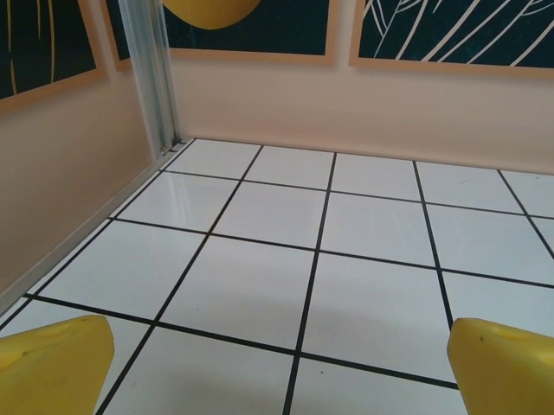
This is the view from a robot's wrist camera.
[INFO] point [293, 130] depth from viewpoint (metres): 0.49
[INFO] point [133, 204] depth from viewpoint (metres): 0.36
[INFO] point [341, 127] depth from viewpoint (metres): 0.48
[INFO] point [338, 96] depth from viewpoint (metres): 0.46
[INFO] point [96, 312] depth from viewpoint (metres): 0.24
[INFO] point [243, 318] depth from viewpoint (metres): 0.24
